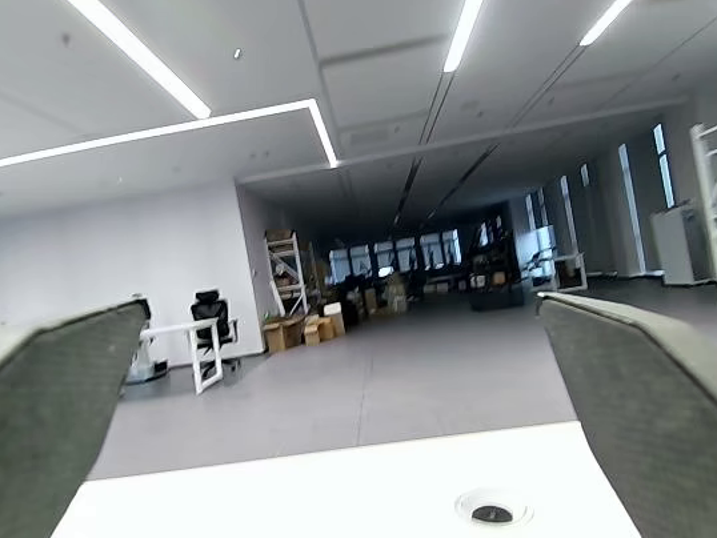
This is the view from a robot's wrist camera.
### how far away is point (641, 402) from the camera in this shot
6.0 centimetres

### Pick the nearer of point (559, 537) and point (623, 456).
point (623, 456)

### Find the distance between point (69, 469) and the camera.
6.7 centimetres

### Please estimate how far point (52, 324) lies from point (559, 537).
34.7 centimetres

### What's the range from the camera to point (77, 341)?
7.0 centimetres

